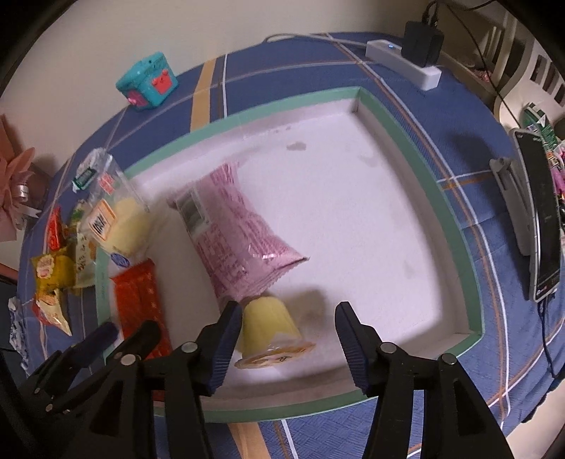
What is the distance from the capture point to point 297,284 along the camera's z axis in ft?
0.48

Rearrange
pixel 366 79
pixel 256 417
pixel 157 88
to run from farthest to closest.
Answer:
pixel 157 88 > pixel 366 79 > pixel 256 417

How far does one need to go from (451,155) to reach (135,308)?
32.3 cm

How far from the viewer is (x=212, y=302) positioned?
0.493 ft

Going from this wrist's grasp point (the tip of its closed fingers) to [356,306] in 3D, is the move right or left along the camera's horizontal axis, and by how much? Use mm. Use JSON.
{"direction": "right", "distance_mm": 45}

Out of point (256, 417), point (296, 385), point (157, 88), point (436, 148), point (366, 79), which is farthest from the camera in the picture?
point (157, 88)

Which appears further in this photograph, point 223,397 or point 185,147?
point 185,147

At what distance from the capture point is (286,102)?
0.17m

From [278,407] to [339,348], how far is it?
56 millimetres

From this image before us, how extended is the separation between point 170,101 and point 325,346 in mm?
381

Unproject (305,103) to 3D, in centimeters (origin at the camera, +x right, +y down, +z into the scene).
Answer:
(1.8, -13.4, 16.9)

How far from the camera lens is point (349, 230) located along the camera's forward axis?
150 mm

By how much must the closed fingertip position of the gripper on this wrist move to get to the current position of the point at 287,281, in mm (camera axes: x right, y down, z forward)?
(0, -14, 18)

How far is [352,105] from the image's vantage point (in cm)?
17.4

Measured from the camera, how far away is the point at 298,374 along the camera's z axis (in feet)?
0.42

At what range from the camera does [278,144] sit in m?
0.18

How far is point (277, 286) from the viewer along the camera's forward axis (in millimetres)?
147

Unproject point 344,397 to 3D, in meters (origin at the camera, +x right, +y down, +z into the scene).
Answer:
(0.034, 0.087, 0.102)

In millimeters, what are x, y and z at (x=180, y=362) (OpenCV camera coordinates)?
(-39, 42, 65)

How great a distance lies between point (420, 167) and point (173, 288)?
21.4 centimetres

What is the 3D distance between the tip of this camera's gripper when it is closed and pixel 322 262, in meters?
0.04

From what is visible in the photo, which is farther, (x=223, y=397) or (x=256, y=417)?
(x=223, y=397)

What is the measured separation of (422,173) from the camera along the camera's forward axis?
5.14 inches

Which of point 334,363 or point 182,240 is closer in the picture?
point 334,363

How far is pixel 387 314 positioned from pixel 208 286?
12.9cm

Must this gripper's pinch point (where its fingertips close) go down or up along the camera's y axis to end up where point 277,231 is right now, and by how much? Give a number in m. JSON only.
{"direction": "up", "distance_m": 0.049}

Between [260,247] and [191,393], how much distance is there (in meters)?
0.09
